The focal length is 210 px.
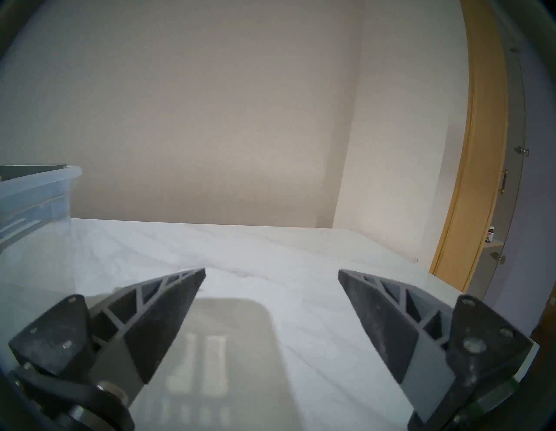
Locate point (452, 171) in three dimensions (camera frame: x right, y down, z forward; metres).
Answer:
(0.594, -0.138, 0.626)

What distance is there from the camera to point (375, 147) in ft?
2.97

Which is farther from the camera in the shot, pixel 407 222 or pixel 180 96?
pixel 180 96

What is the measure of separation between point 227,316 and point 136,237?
1.439 ft

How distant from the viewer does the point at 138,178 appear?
86.5 centimetres

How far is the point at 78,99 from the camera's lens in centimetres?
69.9

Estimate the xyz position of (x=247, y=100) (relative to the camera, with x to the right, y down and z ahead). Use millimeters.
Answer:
(-120, -495, 906)

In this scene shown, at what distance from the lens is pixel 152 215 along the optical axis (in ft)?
3.03

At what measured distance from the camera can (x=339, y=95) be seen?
1008 mm

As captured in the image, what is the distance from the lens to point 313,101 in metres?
0.98

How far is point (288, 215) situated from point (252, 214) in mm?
192

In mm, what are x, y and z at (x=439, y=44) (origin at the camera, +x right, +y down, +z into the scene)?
(576, -587, 566)

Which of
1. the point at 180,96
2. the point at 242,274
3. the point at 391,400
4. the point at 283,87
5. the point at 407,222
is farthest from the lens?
the point at 283,87

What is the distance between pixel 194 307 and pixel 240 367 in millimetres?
147

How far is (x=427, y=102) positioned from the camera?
0.66 m

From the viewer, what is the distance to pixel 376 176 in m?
0.90

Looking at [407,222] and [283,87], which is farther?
[283,87]

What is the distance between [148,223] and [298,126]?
0.78m

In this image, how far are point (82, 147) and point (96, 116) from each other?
147 mm

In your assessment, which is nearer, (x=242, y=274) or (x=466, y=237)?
(x=242, y=274)

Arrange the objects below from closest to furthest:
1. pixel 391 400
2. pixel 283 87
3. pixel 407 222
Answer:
pixel 391 400 → pixel 407 222 → pixel 283 87

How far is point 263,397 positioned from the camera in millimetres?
225

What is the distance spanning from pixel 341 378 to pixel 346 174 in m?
0.98
